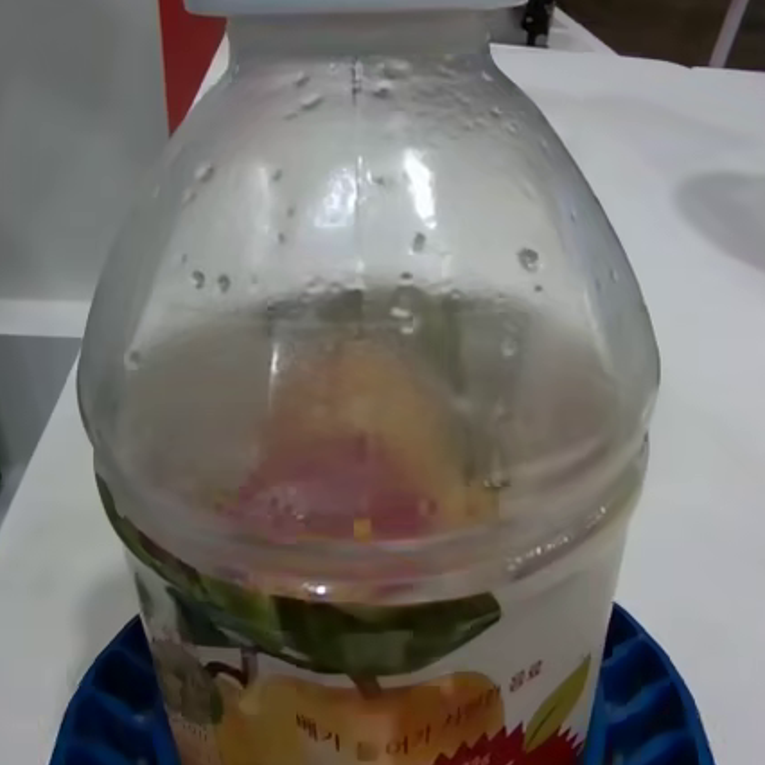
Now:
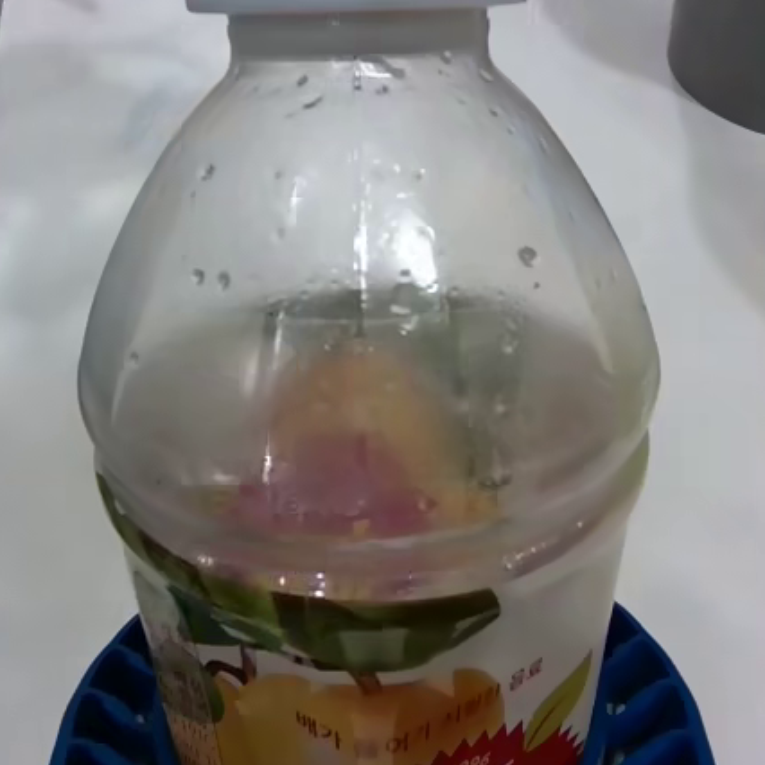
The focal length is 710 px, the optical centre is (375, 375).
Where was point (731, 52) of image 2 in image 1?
out of view
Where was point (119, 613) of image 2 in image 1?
hidden
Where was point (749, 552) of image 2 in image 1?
out of view
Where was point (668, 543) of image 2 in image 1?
out of view
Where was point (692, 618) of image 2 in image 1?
out of view
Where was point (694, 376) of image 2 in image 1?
out of view
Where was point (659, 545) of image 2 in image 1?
out of view
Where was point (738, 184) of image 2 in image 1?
out of view
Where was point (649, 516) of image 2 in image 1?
out of view
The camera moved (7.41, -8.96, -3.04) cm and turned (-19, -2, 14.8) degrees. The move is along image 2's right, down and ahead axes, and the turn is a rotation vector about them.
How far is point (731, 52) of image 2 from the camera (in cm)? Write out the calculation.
Match in image 1: out of view, so can't triangulate
Depth ≈ 36.5 cm
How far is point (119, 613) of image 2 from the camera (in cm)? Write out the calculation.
Match in image 1: hidden, so can't triangulate
Depth ≈ 26.7 cm
